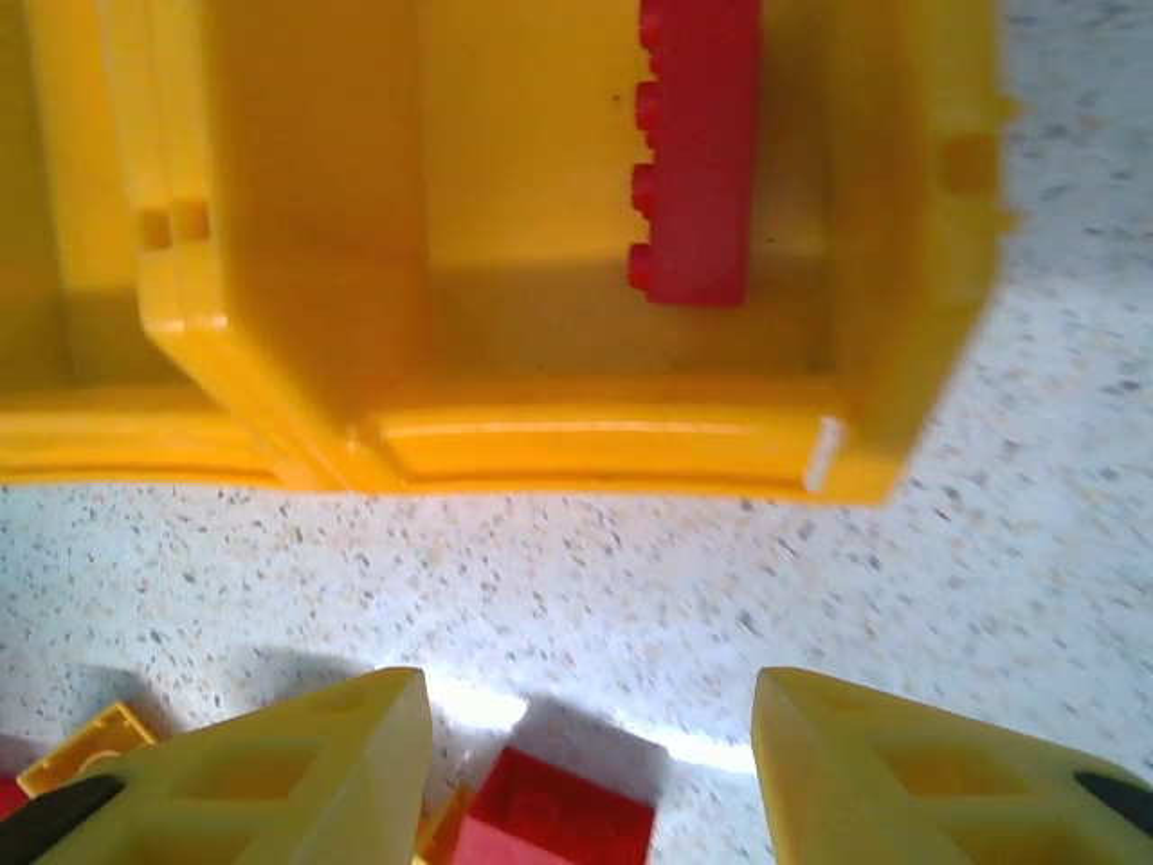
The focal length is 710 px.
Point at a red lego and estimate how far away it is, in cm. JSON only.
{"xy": [696, 164], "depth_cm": 13.7}
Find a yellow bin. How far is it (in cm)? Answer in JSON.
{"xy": [595, 451], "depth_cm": 14.4}
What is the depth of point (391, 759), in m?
0.078
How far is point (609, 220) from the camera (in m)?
0.173
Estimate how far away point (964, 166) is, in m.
0.088
